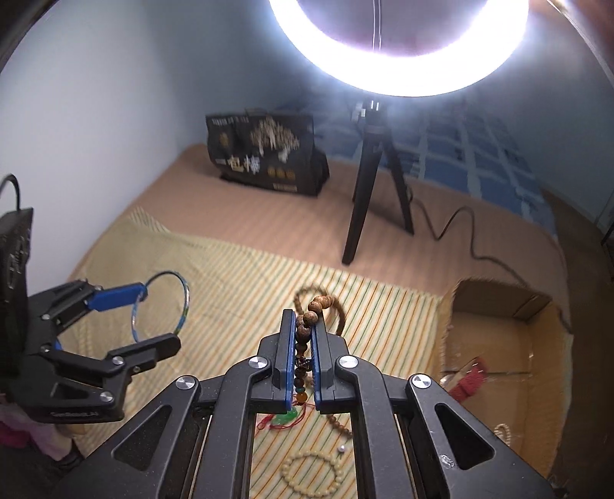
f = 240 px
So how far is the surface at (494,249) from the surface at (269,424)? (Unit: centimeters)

40.5 cm

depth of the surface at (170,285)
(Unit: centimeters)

31.9 cm

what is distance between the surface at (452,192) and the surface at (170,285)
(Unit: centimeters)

52.4 cm

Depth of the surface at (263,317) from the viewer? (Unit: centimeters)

27.6 cm

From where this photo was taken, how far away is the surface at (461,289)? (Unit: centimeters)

21.4 cm

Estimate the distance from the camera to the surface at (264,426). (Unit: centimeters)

19.4 cm

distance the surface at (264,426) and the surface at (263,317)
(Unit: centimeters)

13.0 cm

